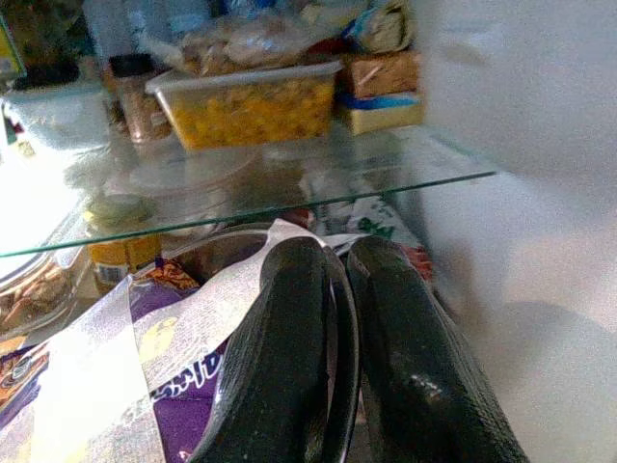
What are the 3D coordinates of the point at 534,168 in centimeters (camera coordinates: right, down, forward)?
(13.3, -3.5, 22.8)

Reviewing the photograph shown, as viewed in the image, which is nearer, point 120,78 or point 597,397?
point 597,397

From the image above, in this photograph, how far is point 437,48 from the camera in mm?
309

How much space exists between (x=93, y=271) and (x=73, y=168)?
0.10 metres

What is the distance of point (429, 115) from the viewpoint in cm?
33.7

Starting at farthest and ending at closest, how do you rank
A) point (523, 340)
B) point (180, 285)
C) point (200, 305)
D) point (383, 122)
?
1. point (383, 122)
2. point (523, 340)
3. point (180, 285)
4. point (200, 305)

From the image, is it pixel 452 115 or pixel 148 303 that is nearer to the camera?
pixel 148 303

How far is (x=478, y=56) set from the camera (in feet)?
0.86

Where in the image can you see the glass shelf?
(290, 197)

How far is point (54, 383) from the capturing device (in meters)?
0.14

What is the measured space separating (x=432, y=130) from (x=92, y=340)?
0.29 m

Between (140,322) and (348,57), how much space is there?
29.7 centimetres

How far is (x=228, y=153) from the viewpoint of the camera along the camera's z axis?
13.66 inches

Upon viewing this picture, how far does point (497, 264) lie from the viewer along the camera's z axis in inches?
10.82

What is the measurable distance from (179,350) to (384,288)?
0.253 ft

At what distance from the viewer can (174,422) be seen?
0.10 metres

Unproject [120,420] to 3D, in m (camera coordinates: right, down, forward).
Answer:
(-0.053, 0.054, 0.109)

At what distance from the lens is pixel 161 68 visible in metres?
0.38
